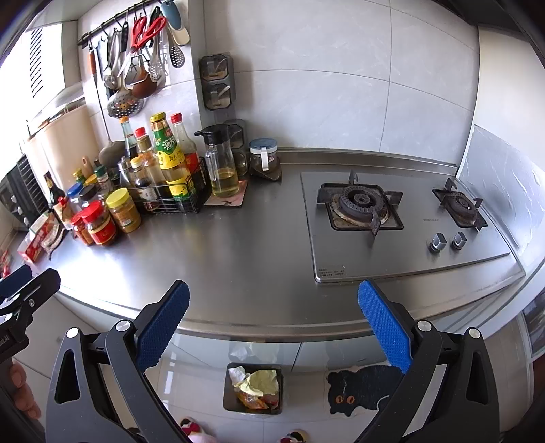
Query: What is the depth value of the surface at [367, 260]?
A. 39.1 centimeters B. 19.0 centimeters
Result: A.
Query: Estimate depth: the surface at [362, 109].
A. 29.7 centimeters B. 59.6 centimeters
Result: B.
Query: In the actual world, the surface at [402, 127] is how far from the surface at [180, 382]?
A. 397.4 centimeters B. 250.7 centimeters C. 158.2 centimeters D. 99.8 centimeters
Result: C.
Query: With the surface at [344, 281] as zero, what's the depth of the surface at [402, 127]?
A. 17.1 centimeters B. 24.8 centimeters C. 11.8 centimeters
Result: B.
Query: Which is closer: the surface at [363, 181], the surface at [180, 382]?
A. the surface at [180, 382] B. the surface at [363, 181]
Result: B.
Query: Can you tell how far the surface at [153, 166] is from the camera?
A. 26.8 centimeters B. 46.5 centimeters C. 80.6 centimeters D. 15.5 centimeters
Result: B.
